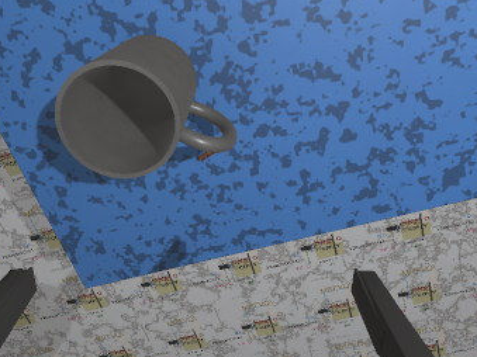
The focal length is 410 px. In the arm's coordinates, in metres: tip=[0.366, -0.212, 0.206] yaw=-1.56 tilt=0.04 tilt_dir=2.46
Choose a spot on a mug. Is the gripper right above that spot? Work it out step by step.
Mug: at (134, 110)
Where the gripper would land: (213, 147)
Error right in the image: about -0.067 m
Error up in the image: about -0.003 m
Image right, in the arm's axes = (cos(yaw), sin(yaw)) = (cos(-1.56), sin(-1.56)) = (0.011, -1.000)
Image up, in the arm's axes = (-sin(yaw), cos(yaw)) = (1.000, 0.011)
Move = error right * image right + error up * image up = -0.067 * (0.011, -1.000) + (-0.003) * (1.000, 0.011) = (-0.004, 0.067) m
New position = tip + move = (0.366, -0.212) + (-0.004, 0.067) = (0.362, -0.145) m
Distance to move = sqrt((-0.004)^2 + 0.067^2) = 0.067 m
Lined up (within 0.02 m)? 0.067 >= 0.02, so no
